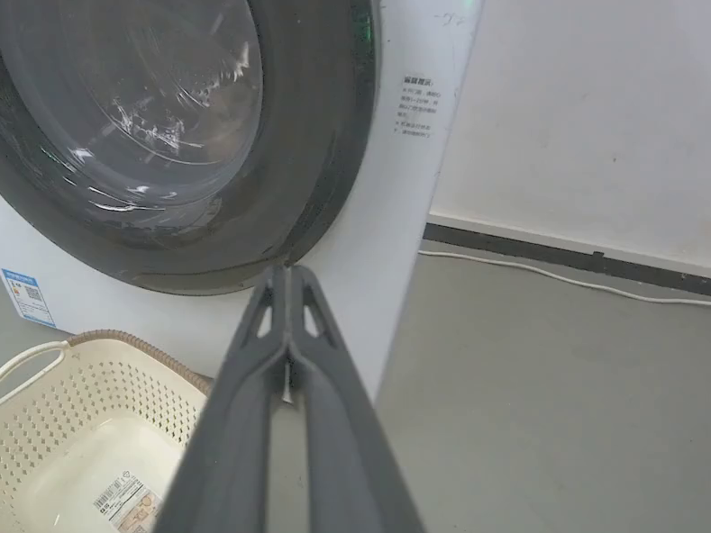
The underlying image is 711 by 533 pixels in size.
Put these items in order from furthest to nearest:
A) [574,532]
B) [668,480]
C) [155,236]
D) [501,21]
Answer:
[501,21]
[668,480]
[574,532]
[155,236]

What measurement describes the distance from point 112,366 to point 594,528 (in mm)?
656

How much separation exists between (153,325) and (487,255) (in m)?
0.728

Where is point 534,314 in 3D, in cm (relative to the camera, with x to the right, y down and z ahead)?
(33.6, 9.1, 91.0)

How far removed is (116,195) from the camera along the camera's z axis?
466mm

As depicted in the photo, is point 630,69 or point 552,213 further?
point 552,213

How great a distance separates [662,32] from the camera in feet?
2.486

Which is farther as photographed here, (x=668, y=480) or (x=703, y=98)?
(x=703, y=98)

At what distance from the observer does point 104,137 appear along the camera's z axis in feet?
1.567

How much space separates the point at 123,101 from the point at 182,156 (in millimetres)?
88

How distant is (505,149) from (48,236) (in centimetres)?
80.8

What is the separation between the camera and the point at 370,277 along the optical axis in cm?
46.9

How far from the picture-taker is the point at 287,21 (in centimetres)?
30.5

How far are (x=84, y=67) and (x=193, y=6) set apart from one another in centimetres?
16.2

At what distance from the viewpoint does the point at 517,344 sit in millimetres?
842

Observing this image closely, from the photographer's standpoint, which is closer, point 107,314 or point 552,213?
point 107,314

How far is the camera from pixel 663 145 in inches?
33.82

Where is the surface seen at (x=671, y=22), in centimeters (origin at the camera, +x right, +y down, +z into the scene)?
(49.4, -38.4, 74.8)

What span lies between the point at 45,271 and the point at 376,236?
0.495 m

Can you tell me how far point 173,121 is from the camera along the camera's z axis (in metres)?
0.448

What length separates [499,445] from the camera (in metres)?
0.681

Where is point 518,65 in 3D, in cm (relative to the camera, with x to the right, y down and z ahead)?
(28.3, -35.4, 81.7)

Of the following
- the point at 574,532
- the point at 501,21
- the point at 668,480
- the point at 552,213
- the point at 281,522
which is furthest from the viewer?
the point at 552,213
